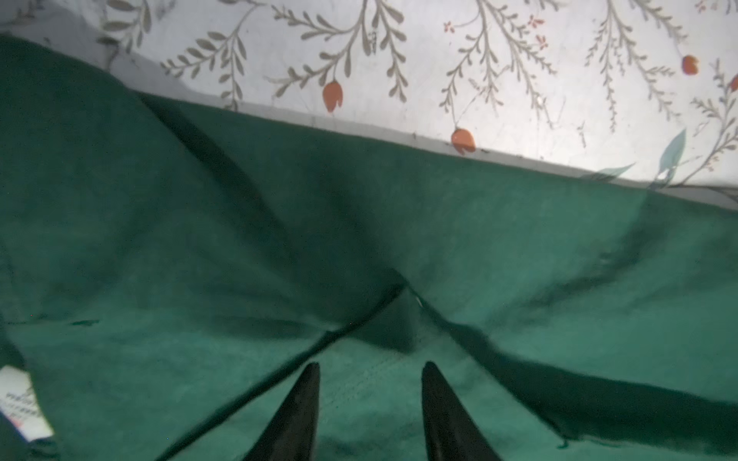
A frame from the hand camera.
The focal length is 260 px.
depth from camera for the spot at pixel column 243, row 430 About 4.6 inches from the camera.
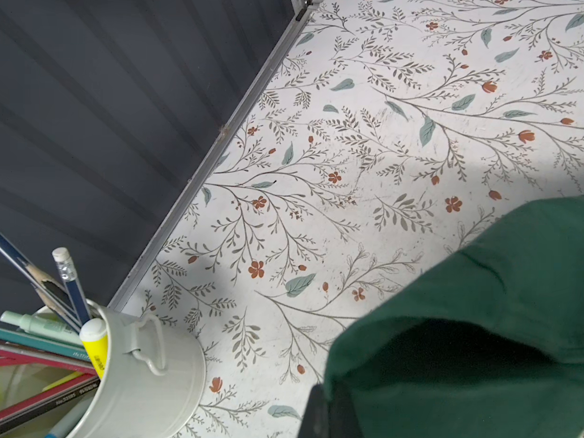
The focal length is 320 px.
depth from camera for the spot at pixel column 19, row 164 About 12.7 inches from the camera.
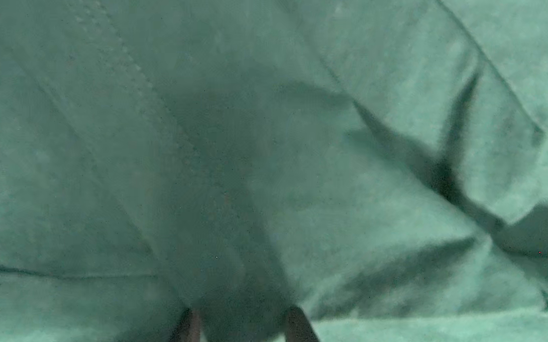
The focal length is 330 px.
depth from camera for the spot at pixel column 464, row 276 About 4.2 inches from the camera.
